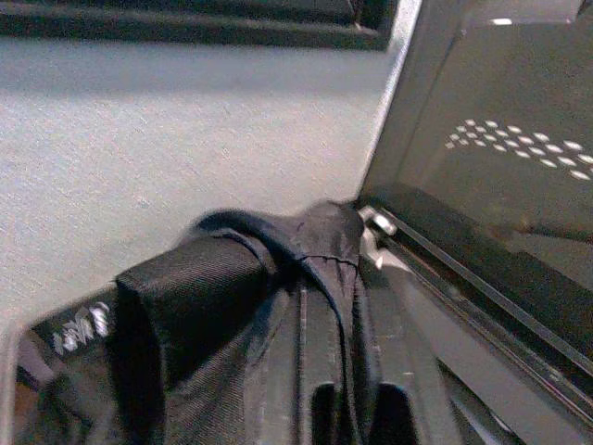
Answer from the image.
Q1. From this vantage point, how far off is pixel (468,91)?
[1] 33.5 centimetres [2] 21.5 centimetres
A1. [1] 33.5 centimetres

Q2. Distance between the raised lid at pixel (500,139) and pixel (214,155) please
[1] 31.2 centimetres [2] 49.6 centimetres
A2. [1] 31.2 centimetres

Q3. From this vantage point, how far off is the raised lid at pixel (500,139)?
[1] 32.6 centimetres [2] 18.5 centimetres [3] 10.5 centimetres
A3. [1] 32.6 centimetres

